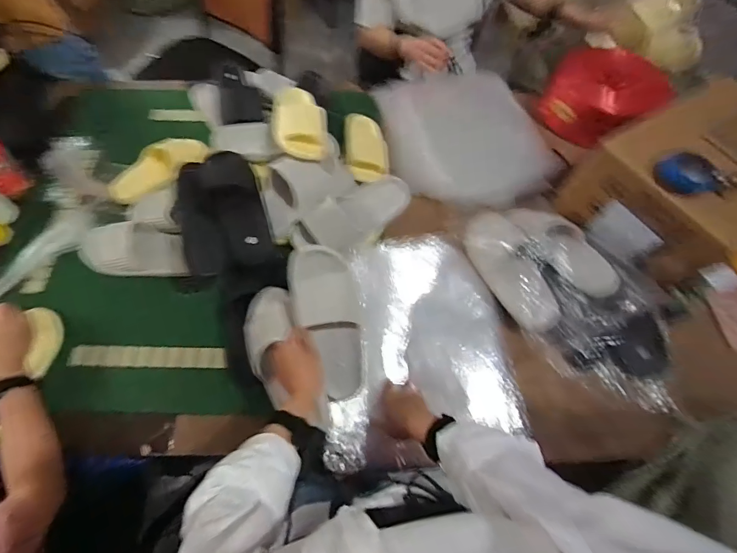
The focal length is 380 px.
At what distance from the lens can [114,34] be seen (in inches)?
66.91

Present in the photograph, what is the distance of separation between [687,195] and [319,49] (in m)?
1.678

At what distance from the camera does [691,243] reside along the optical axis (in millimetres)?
712

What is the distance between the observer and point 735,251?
2.997 feet

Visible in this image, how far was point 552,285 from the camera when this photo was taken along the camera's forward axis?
2.514 feet

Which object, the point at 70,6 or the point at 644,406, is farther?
the point at 70,6

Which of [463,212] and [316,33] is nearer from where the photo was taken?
[463,212]

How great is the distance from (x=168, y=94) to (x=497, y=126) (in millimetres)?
942

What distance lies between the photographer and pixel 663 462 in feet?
2.353

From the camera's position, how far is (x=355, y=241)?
782 millimetres

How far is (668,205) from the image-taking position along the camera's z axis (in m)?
0.684

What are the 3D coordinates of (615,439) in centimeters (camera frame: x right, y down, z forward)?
(44.8, 29.5, 74.9)

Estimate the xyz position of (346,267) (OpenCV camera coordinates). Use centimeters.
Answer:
(-4.0, -1.6, 64.0)

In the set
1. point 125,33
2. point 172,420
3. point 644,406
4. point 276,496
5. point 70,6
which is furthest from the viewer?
point 125,33

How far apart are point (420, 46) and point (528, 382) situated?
87.0 centimetres

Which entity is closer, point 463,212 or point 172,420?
point 172,420

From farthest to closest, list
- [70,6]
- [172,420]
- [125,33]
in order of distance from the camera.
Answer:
[125,33] → [70,6] → [172,420]

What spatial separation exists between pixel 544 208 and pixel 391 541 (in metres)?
0.834

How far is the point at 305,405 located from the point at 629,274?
25.12 inches

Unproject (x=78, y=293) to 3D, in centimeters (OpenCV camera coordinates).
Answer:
(-61.0, 3.4, 77.0)

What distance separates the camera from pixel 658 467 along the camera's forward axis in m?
0.722

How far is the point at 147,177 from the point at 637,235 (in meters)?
1.037

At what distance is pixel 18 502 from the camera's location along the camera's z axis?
0.532 m
